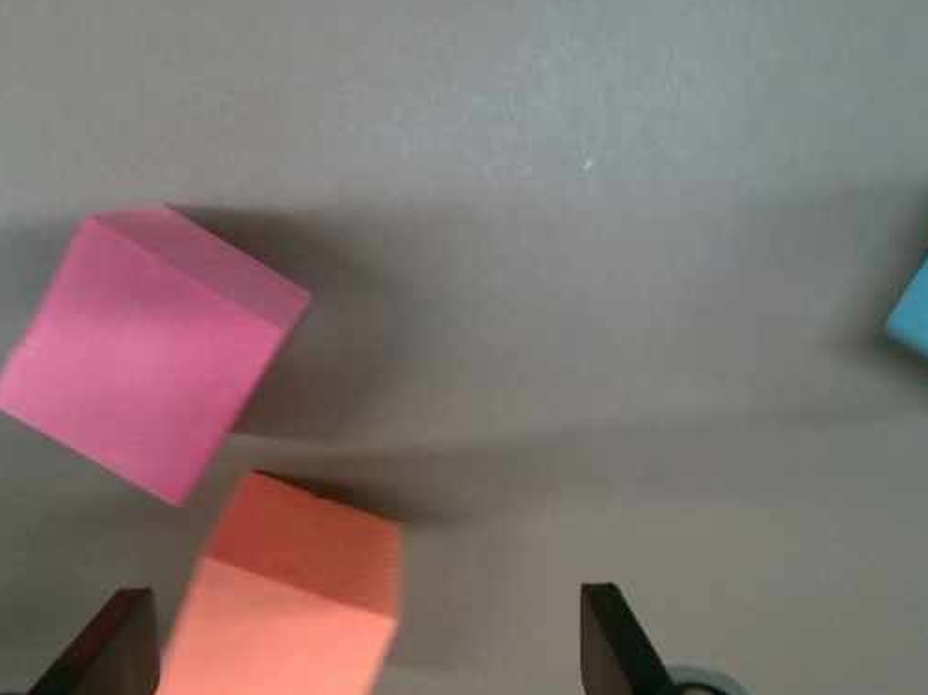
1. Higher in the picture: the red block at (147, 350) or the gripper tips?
the red block at (147, 350)
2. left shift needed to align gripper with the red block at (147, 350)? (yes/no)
yes
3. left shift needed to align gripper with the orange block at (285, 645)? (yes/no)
yes
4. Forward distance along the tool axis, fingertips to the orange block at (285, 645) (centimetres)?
about 4.6 cm
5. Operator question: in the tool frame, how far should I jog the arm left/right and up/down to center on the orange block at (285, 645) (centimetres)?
2.8 cm to the left, 4.0 cm down
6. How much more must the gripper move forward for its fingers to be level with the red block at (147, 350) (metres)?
about 0.035 m
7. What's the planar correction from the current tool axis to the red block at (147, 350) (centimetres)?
6.1 cm to the left, 5.1 cm up
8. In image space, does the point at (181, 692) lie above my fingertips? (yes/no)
no
